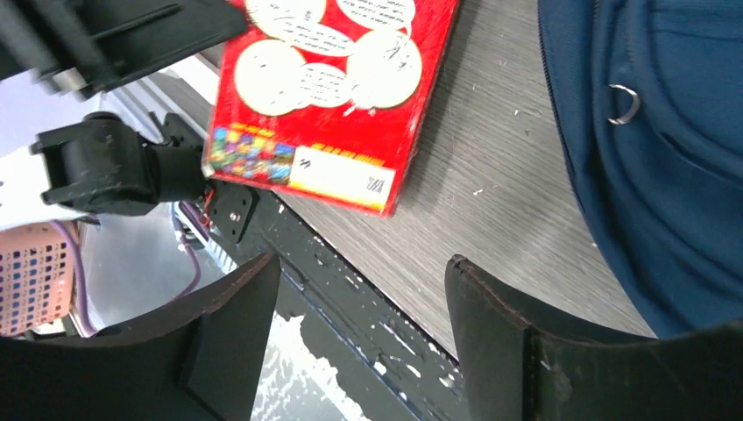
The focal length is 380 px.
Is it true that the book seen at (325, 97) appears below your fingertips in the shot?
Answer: no
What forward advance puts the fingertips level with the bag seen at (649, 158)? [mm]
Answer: approx. 8 millimetres
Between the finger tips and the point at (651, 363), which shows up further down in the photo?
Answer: the point at (651, 363)
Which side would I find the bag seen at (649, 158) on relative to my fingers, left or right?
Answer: right
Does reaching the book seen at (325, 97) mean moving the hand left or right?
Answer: left
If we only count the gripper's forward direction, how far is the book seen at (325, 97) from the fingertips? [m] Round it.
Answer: approx. 0.13 metres
